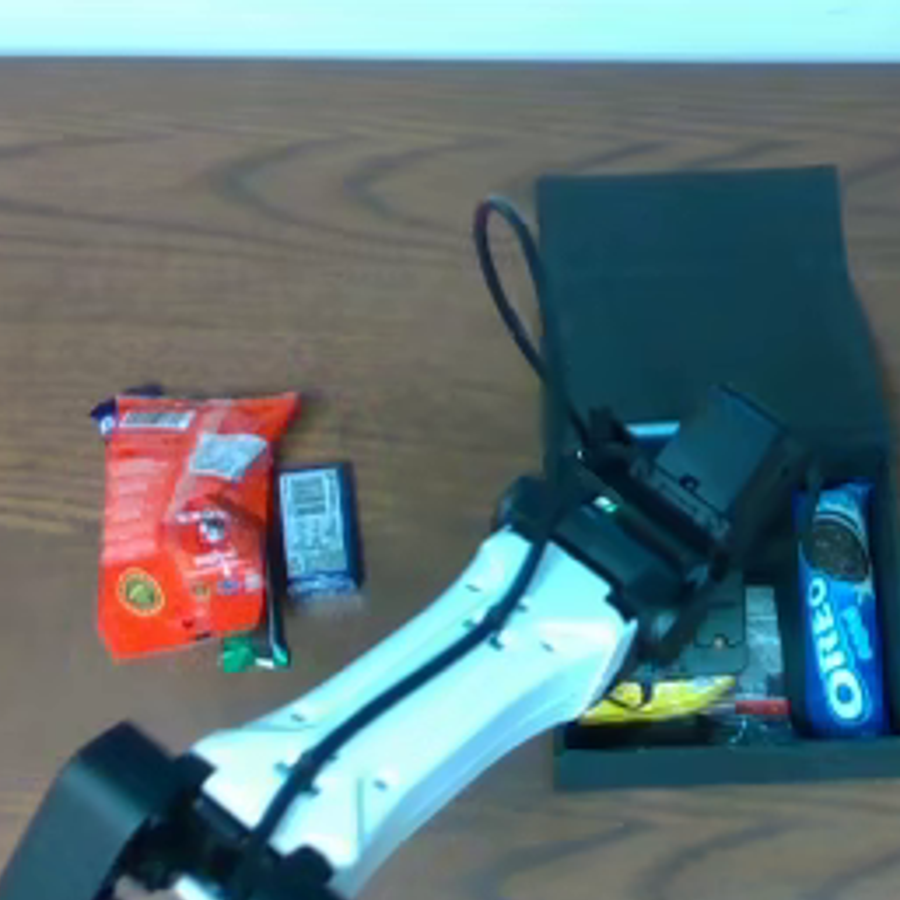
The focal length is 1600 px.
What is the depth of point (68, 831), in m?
0.45
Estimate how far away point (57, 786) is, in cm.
45.0
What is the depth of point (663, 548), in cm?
60.7
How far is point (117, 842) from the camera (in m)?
0.45
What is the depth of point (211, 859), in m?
0.47
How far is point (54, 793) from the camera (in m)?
0.45
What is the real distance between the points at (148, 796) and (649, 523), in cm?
23.7
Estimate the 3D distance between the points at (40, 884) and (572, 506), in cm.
24.2
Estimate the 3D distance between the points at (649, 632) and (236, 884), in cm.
19.4
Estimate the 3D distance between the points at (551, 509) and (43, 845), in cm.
22.7
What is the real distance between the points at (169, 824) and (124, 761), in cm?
3.3
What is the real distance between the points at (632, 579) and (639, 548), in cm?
1.9
